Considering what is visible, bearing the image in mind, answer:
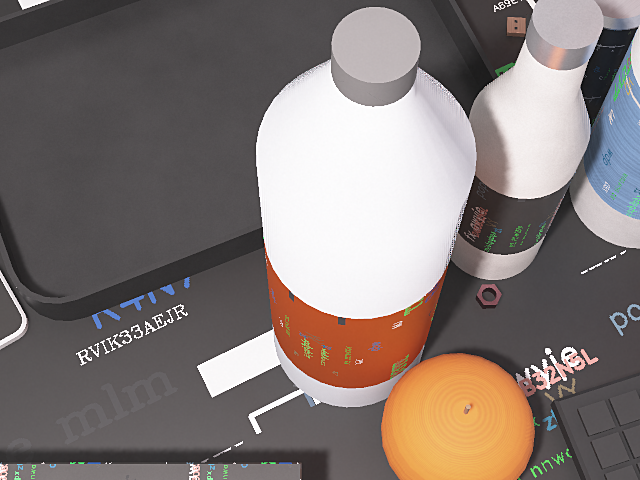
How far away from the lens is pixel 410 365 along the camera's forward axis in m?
0.632

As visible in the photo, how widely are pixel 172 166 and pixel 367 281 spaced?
272mm

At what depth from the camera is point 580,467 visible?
637mm

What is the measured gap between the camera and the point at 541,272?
0.693 m

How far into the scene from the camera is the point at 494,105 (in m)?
0.552

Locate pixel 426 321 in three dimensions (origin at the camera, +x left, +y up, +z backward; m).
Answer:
(-0.053, -0.040, -0.575)

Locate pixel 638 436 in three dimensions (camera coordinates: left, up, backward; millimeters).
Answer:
(-175, -108, -638)

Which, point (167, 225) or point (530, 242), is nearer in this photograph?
point (530, 242)

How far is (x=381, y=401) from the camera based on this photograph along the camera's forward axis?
0.662m

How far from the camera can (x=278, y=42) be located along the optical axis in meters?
0.751

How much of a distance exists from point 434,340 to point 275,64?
207 mm

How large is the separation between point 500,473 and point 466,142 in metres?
0.207

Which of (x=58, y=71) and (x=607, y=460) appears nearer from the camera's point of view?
(x=607, y=460)

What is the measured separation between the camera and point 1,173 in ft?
2.339

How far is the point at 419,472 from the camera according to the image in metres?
0.590

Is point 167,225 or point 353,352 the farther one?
point 167,225

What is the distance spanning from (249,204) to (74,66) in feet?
0.490
